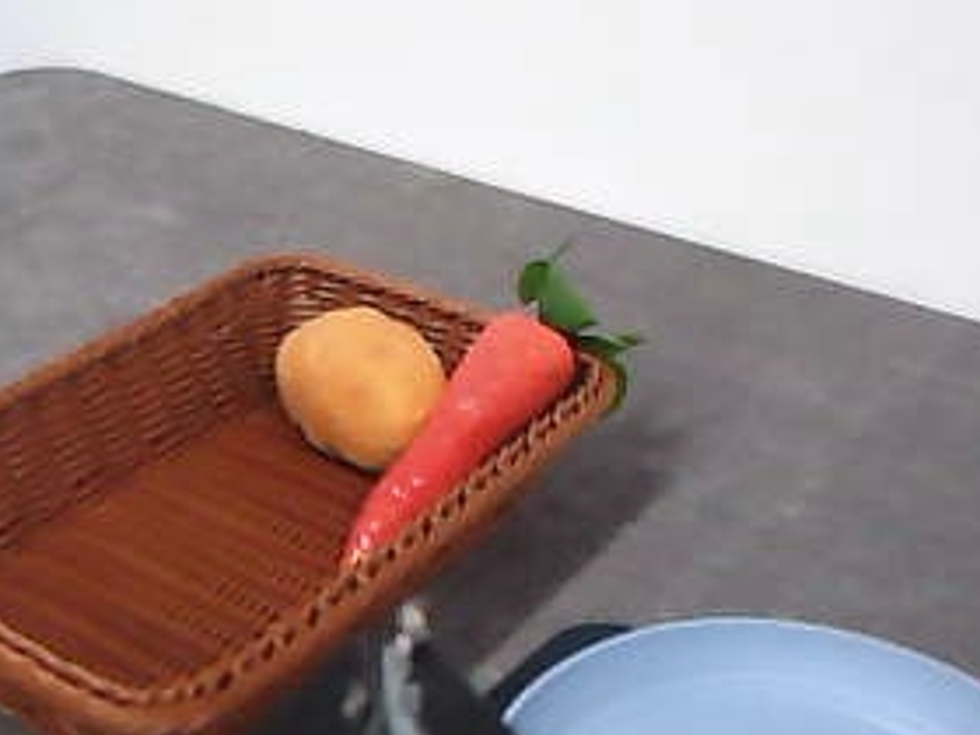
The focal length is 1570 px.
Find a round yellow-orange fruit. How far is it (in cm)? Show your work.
Position in the image: (358, 386)
Edges: (319, 451), (386, 316)
Size in the image = sqrt((386 - 319)**2 + (451 - 316)**2) = 151 px
Real size ~ 6.2 cm
Depth = focal length * real size / size in the image = 1570 * 6.2 / 151 = 64.5 cm
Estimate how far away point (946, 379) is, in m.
0.758
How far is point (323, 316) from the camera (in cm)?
66.1
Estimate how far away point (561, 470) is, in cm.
68.2
